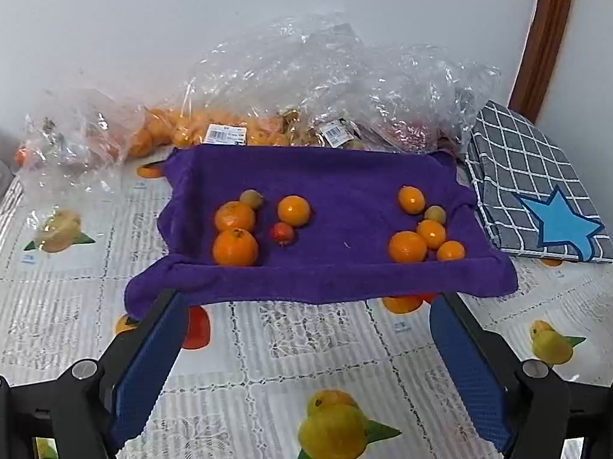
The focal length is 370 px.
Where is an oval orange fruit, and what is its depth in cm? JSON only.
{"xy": [406, 247], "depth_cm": 35.7}
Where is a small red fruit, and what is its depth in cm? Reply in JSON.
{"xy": [280, 231], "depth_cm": 36.5}
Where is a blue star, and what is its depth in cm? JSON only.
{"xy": [561, 228], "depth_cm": 42.4}
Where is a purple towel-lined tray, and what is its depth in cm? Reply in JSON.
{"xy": [330, 268], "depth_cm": 31.4}
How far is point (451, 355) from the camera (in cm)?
9.5
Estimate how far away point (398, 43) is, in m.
0.597
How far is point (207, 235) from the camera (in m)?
0.369
